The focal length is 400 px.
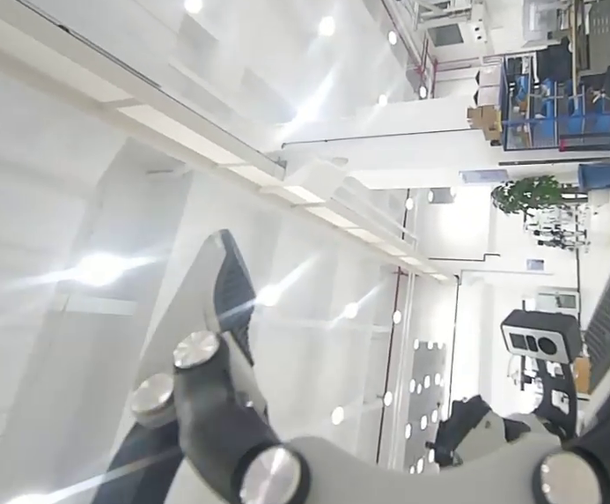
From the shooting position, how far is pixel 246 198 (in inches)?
233.77

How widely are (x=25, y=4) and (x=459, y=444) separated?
4429 millimetres

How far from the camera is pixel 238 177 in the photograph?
5739mm

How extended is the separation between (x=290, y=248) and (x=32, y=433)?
3.139 metres

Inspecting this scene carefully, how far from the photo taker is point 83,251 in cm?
494.4

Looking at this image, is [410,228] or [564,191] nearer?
[564,191]

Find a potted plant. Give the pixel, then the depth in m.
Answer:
[525, 197], 5.005 m

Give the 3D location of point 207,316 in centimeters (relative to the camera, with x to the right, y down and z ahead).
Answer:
(-2.0, 1.4, 10.4)

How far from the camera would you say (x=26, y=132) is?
434.2 cm

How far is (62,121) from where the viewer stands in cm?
449.3

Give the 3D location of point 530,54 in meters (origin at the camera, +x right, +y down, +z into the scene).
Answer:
(2.622, -2.355, 3.878)

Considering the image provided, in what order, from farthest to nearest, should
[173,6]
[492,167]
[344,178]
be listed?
[344,178]
[492,167]
[173,6]

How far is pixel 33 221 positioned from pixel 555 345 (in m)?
4.914

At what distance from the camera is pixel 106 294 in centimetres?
511.0

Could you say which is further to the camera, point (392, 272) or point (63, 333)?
point (392, 272)

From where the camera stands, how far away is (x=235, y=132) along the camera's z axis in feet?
16.964

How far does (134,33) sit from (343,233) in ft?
13.401

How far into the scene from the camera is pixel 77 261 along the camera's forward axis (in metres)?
4.914
